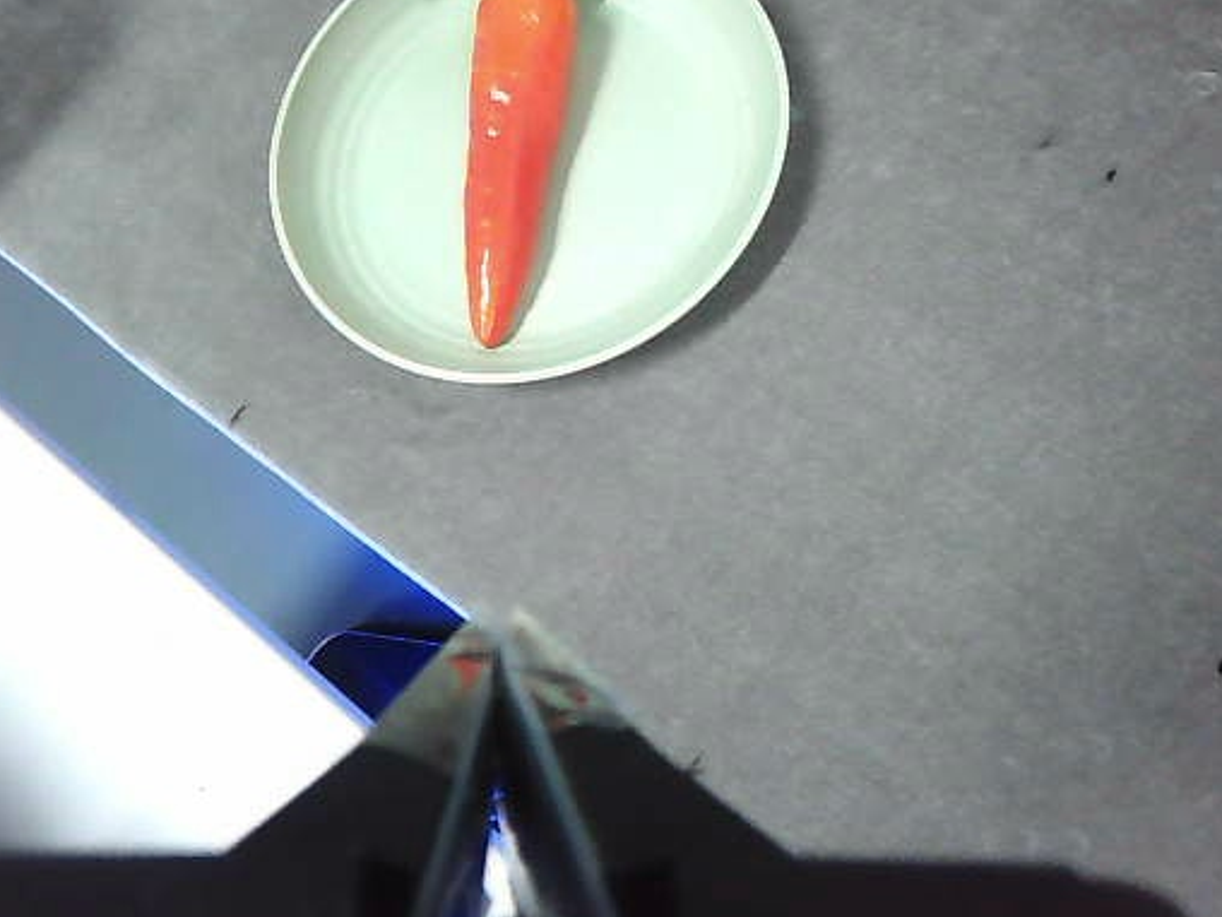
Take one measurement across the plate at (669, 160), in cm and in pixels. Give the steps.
Real size ≈ 19.7 cm
Edge pixels: (277, 228), (785, 80)
Size in the image = √((785 - 277)² + (228 - 80)²) = 529 px
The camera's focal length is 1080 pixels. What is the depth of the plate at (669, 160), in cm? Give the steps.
Distance from the camera = focal length · real size / size in the image = 1080 · 19.7 / 529 = 40.2 cm
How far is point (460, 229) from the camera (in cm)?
42.7
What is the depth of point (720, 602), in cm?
36.8
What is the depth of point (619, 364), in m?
0.401
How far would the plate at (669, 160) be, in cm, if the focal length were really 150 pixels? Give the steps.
Distance from the camera = focal length · real size / size in the image = 150 · 19.7 / 529 = 5.6 cm
